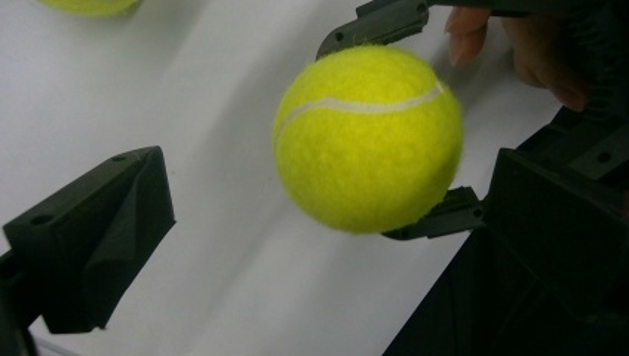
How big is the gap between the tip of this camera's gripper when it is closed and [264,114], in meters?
0.090

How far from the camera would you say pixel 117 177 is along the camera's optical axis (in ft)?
0.215

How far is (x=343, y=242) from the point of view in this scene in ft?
0.670

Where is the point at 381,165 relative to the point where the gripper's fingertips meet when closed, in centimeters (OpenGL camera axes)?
(1.2, -0.2, 3.0)

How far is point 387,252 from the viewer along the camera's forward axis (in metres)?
0.209

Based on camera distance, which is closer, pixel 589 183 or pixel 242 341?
pixel 589 183

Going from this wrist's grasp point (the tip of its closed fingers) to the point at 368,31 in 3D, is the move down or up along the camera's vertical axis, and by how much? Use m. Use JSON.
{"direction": "up", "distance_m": 0.047}

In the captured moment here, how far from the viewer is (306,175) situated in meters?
0.083

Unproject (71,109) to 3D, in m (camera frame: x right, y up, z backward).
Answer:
(-0.132, 0.038, -0.174)

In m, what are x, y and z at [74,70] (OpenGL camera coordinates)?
(-0.128, 0.058, -0.171)

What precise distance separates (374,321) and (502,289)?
93 mm

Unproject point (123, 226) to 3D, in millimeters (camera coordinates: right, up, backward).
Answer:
(-40, -10, -67)

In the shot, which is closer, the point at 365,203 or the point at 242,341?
the point at 365,203

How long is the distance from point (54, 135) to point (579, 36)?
24.1 cm

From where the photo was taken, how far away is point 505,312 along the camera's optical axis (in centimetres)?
22.8

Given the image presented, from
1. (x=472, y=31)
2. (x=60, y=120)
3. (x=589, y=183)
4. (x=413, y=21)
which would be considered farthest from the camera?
(x=60, y=120)

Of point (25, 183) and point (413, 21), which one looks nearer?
point (413, 21)

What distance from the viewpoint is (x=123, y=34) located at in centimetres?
17.0

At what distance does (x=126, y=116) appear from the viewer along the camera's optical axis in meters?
0.178

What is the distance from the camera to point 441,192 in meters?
0.089

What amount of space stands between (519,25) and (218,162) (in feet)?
0.547

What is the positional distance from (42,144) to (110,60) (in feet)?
0.199

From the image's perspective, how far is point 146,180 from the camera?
0.240ft

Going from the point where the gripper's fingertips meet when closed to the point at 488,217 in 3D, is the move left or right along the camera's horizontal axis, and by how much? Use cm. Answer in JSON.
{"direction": "right", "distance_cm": 4.6}

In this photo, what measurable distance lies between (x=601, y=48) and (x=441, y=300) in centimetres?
17.2

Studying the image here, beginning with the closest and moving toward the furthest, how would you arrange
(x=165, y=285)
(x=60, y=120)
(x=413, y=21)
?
1. (x=413, y=21)
2. (x=60, y=120)
3. (x=165, y=285)

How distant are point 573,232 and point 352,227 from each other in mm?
48
